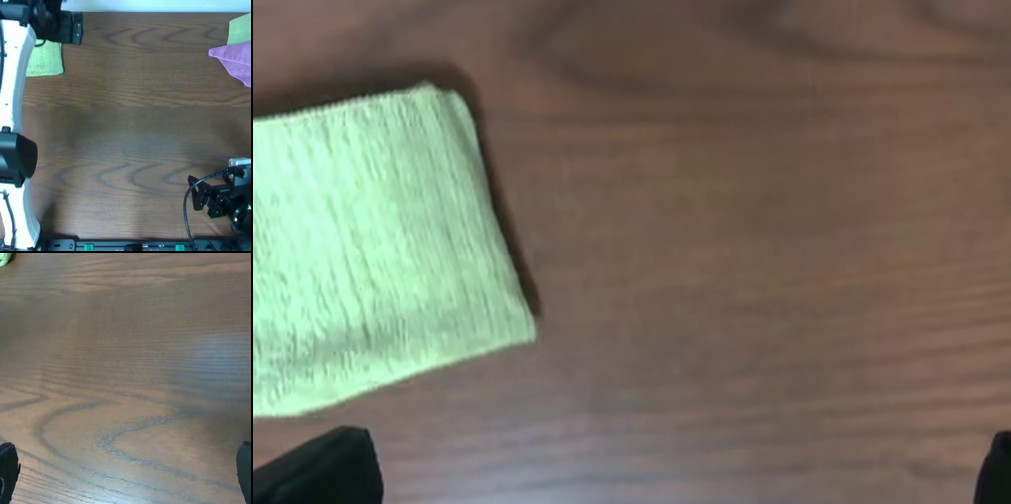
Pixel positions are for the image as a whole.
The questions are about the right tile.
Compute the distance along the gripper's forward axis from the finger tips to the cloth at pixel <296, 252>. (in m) 0.172 metres
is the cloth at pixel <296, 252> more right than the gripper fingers no
